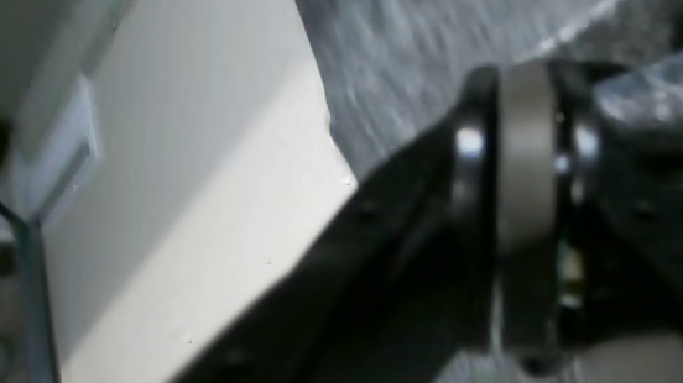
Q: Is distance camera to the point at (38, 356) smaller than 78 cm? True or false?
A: True
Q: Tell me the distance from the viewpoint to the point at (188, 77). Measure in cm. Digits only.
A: 42
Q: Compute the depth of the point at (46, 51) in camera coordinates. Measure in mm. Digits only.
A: 589
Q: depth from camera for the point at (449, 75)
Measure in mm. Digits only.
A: 243
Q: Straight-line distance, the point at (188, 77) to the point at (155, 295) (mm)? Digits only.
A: 134
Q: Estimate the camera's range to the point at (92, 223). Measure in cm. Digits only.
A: 54
